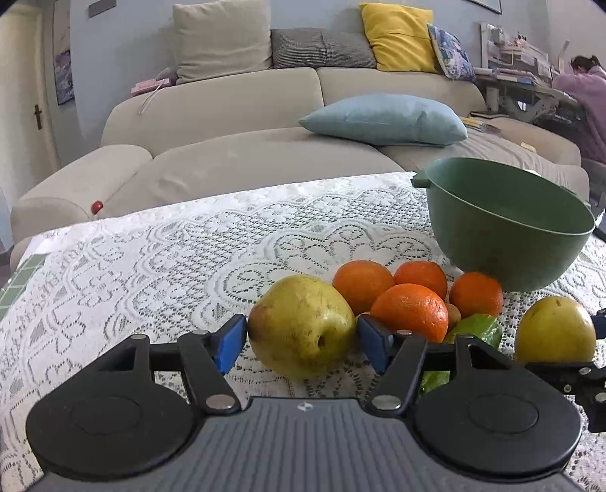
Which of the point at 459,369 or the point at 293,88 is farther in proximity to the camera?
the point at 293,88

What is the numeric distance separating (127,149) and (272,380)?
1.068 metres

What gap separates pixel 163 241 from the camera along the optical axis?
1.123 ft

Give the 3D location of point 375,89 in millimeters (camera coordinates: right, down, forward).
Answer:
(325, -748, 1110)

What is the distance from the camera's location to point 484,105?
1.222 metres

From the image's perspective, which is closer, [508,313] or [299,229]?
[508,313]

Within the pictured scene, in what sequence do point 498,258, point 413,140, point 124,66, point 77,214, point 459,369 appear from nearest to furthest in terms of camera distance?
point 459,369
point 498,258
point 77,214
point 413,140
point 124,66

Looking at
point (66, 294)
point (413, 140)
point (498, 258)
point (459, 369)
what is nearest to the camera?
point (459, 369)

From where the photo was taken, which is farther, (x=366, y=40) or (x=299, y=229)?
(x=366, y=40)

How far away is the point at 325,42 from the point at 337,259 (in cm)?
122.9

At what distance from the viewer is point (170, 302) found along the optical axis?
23.9 centimetres

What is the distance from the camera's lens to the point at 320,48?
1.033m

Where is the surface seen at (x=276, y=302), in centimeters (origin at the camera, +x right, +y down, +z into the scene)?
(-1.5, 2.6, 14.7)

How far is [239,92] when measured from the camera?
3.340 feet

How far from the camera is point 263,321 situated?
0.146 meters

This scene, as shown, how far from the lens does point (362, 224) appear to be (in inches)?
13.39

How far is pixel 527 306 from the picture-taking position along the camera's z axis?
0.646ft

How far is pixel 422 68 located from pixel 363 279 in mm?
1453

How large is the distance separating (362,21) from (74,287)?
158.4 cm

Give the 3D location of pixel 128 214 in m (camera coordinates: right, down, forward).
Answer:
(-0.318, -0.070, 0.438)

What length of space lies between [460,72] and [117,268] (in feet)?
5.434

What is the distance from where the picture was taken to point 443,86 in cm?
114.8

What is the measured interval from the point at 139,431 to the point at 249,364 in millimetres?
145
